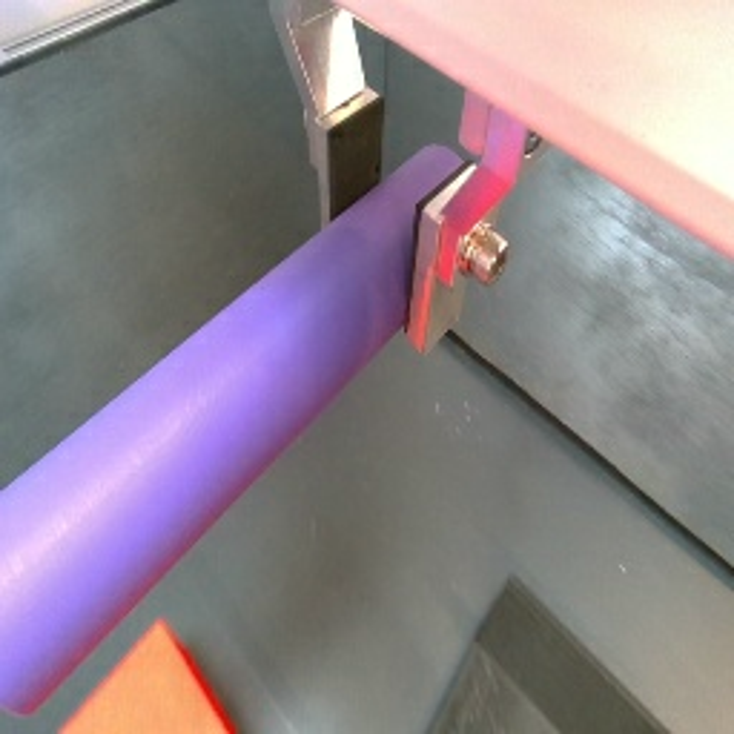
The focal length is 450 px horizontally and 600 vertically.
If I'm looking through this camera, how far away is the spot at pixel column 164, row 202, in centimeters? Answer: That's 30.9 cm.
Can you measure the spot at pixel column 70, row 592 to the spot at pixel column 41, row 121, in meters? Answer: Roughly 0.255 m.
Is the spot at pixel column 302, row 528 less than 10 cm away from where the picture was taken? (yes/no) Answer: No
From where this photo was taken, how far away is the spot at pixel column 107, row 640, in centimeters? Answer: Approximately 27.4 cm.
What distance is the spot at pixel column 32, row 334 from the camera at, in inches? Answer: Roughly 10.5 in.
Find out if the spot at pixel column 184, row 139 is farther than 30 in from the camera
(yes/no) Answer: No
